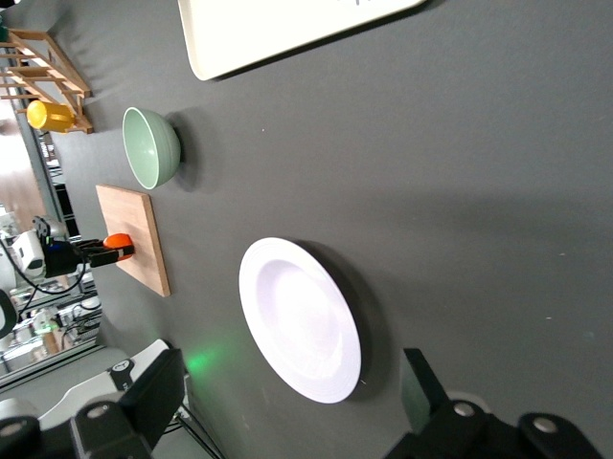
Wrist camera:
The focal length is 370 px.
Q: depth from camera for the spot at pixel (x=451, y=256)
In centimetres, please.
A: 32.4 centimetres.
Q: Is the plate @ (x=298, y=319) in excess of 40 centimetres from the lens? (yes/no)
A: Yes.
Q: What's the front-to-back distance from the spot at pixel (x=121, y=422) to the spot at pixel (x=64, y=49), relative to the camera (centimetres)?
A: 81.1 centimetres.
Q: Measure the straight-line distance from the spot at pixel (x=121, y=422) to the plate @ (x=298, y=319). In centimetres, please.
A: 39.8 centimetres.
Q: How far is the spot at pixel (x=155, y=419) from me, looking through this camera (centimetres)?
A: 12.7 centimetres.
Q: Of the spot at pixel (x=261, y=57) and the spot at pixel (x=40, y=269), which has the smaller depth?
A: The spot at pixel (x=261, y=57).
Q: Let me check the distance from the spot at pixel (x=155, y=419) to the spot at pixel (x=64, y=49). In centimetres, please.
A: 109.6 centimetres.
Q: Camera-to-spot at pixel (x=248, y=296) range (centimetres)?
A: 53.0 centimetres.
